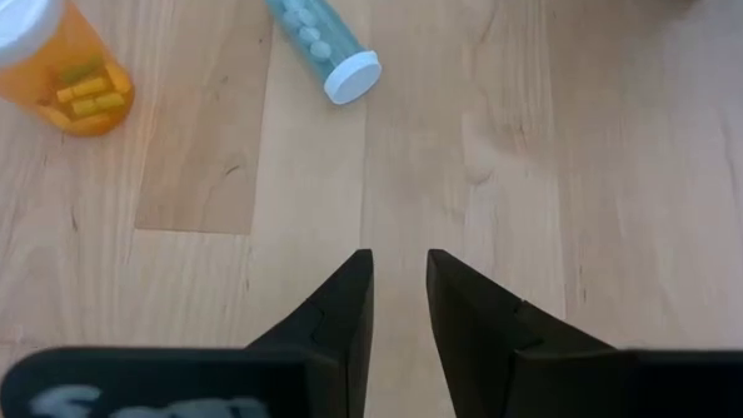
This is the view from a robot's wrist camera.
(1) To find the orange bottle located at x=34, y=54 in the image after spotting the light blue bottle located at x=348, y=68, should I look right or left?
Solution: left
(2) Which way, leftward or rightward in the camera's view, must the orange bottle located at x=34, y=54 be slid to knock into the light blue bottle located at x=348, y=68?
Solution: rightward
